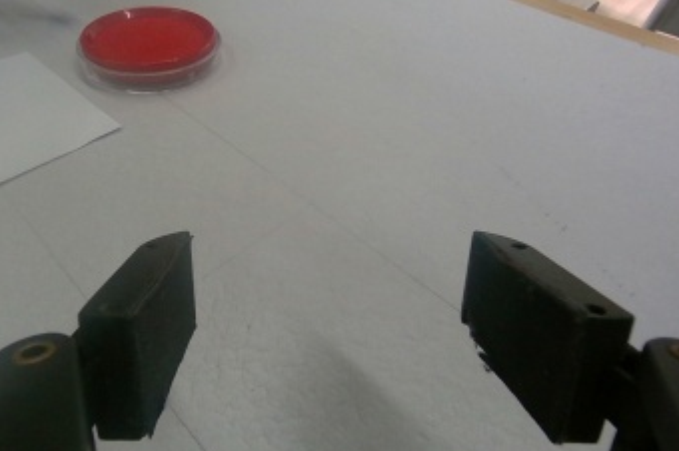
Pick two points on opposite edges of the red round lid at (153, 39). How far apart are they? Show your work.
Physical size ≈ 7.6 cm
Endpoints: (80, 39), (218, 39)
Size in the image = 218 - 80 = 138 px
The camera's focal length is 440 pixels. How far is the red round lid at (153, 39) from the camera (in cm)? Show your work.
Distance from the camera = focal length · physical size / size in the image = 440 · 7.6 / 138 = 24.2 cm
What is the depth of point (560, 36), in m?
0.308
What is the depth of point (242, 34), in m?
0.286
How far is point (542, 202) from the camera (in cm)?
19.3
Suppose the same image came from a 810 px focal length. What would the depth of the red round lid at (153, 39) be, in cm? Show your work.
Distance from the camera = focal length · physical size / size in the image = 810 · 7.6 / 138 = 44.6 cm
